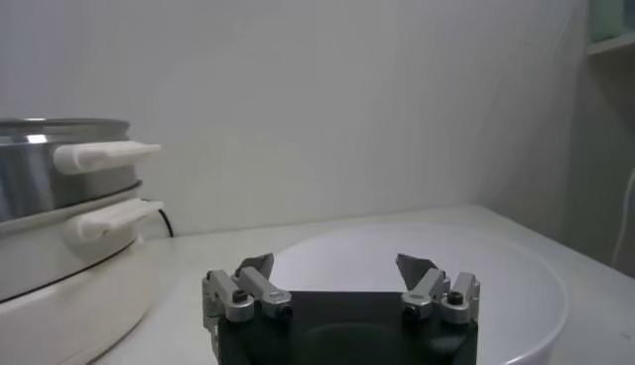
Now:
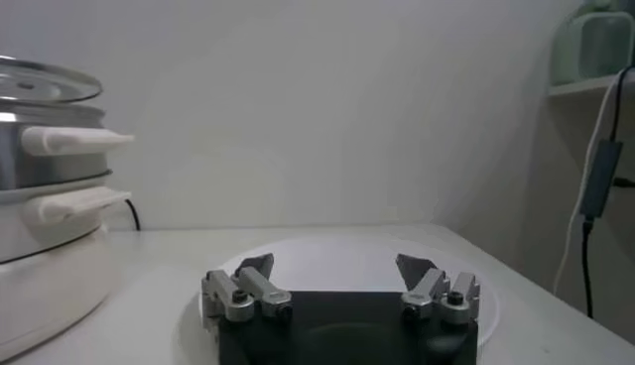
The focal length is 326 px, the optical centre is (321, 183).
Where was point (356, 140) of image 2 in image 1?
[382, 125]
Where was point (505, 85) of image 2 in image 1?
[538, 50]
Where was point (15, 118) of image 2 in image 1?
[45, 139]
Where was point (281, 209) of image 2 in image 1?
[310, 204]
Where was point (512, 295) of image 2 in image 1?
[572, 275]
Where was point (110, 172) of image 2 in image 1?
[141, 182]
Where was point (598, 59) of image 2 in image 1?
out of view
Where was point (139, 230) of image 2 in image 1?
[173, 237]
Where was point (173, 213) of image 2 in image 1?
[204, 217]
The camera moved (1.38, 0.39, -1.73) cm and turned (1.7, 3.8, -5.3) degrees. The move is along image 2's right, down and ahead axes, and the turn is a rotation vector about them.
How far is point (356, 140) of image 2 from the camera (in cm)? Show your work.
Same point in image 1: (382, 125)
Lens distortion: small
Without the rotation = (382, 125) rotated by (-1.7, -3.8, 5.3) degrees = (364, 140)
Shift in x = 364 - 356 = 8 px, too small to triangulate
Depth ≈ 68.2 cm
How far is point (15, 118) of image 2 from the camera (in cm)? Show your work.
Same point in image 1: (45, 139)
Lens distortion: small
Without the rotation = (45, 139) rotated by (-1.7, -3.8, 5.3) degrees = (12, 119)
Shift in x = 12 - 15 = -3 px, too small to triangulate
Depth ≈ 26.8 cm
